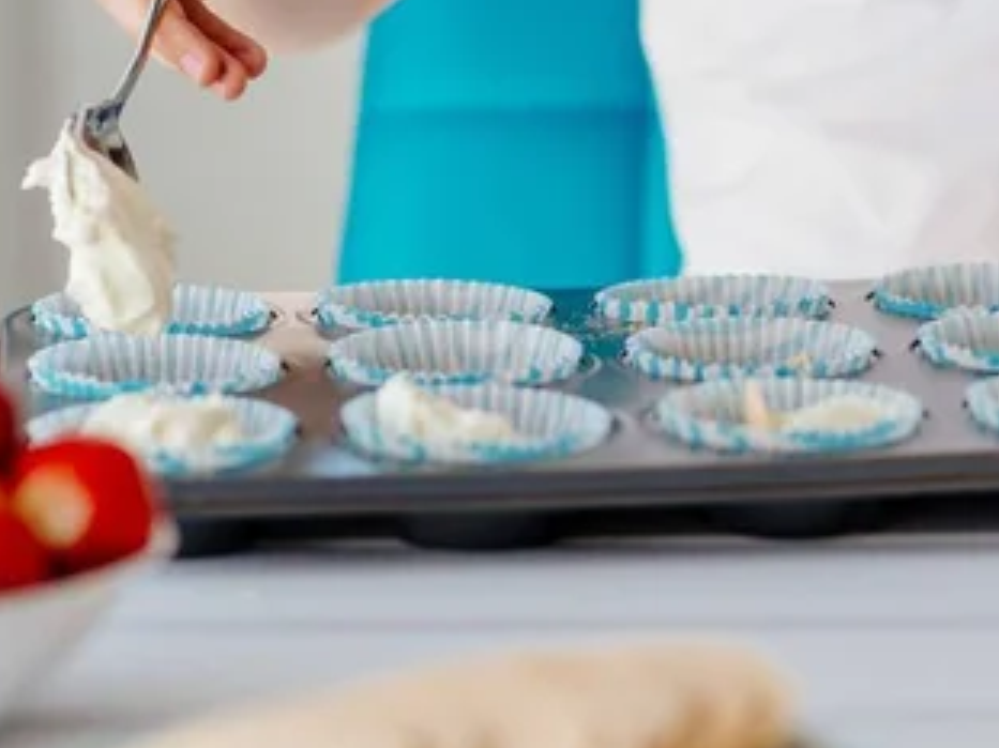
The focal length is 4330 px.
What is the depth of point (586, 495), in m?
1.099
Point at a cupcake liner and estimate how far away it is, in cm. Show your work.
Position in the image: (518, 406)
Edge pixels: (345, 438), (611, 422)
Apparent size = sqrt((611 - 345)^2 + (438 - 422)^2) = 266 px
Physical size ≈ 7.1 cm
Distance from the camera = focal length * physical size / apparent size = 4330 * 7.1 / 266 = 115.6 cm
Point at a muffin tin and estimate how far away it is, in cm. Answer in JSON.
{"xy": [689, 476], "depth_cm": 110.4}
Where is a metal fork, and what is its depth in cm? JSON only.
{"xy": [159, 1], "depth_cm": 131.9}
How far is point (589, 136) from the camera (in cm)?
182.7
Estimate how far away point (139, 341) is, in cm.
122.7
